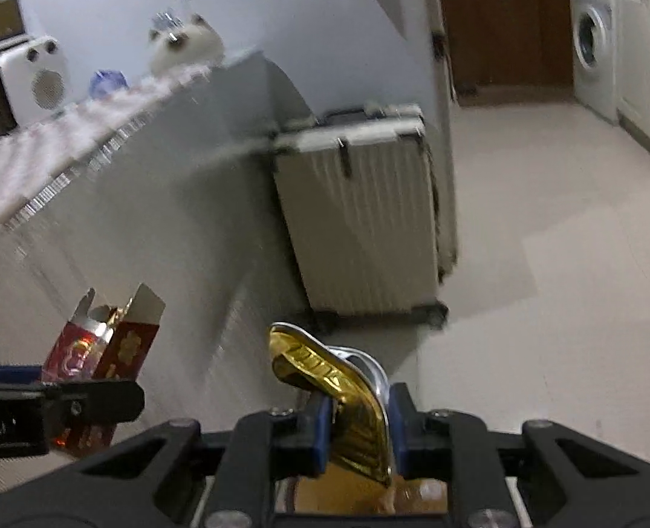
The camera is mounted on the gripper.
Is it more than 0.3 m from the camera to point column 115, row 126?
yes
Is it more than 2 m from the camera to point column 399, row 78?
no
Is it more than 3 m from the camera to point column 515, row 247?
no
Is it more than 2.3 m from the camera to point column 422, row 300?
no
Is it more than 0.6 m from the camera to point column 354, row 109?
yes
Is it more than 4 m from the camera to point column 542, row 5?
no
